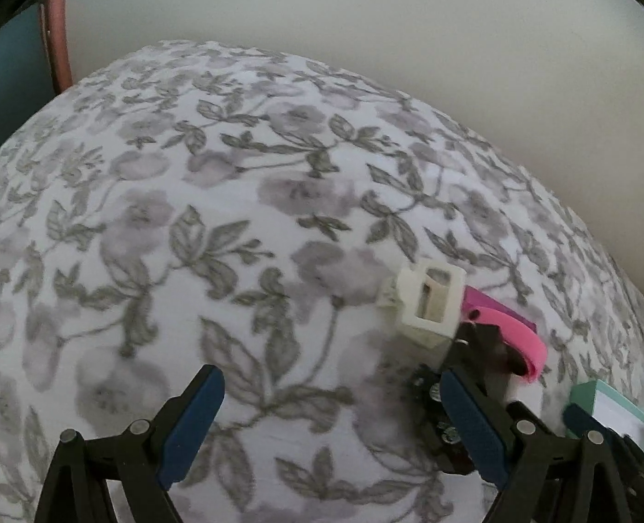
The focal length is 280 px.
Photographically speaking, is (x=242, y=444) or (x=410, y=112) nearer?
(x=242, y=444)

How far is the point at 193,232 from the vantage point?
7.25 inches

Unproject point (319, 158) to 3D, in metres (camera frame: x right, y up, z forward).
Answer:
(-0.003, 0.094, 0.245)

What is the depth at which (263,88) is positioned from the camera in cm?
30.8

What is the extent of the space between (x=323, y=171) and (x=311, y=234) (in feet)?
0.226

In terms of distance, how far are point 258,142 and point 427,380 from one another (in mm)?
237

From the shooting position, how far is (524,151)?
352 mm

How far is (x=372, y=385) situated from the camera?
0.502 ft

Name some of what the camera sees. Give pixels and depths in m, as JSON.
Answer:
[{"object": "cream clip", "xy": [431, 305], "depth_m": 0.167}]

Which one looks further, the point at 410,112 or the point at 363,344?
the point at 410,112

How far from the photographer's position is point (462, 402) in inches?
3.27

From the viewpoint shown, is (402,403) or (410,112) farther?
(410,112)

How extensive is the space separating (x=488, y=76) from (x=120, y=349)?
53.1cm

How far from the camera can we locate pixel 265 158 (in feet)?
0.769

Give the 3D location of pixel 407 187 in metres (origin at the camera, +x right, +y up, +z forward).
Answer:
(0.078, 0.070, 0.247)

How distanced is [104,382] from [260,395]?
0.329ft

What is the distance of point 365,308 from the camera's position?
0.583 feet

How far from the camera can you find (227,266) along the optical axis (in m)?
0.176
